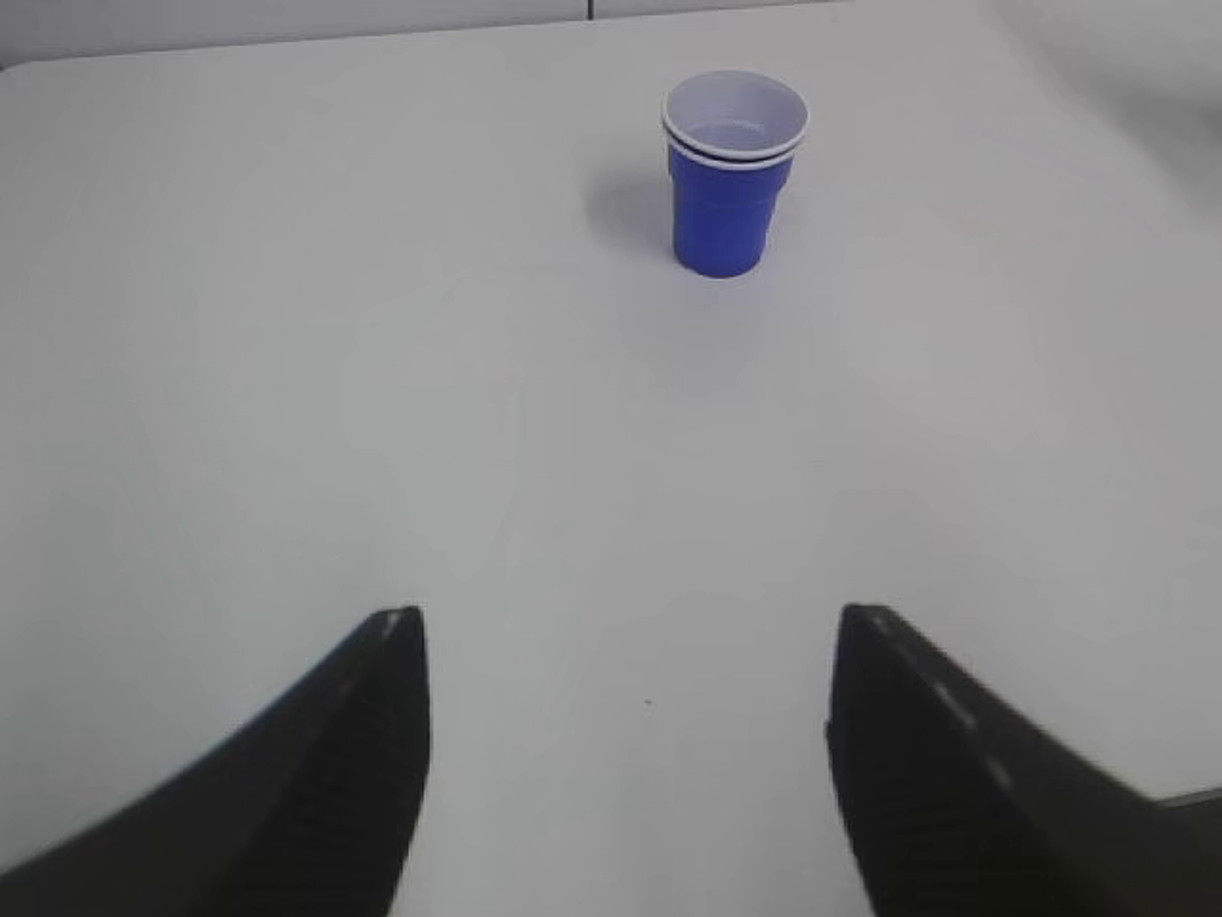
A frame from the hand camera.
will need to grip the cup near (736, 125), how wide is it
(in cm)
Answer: Approximately 5.6 cm.
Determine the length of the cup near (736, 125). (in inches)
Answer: Somewhere around 3.9 in.
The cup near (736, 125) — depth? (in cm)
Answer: Estimated at 48.2 cm.
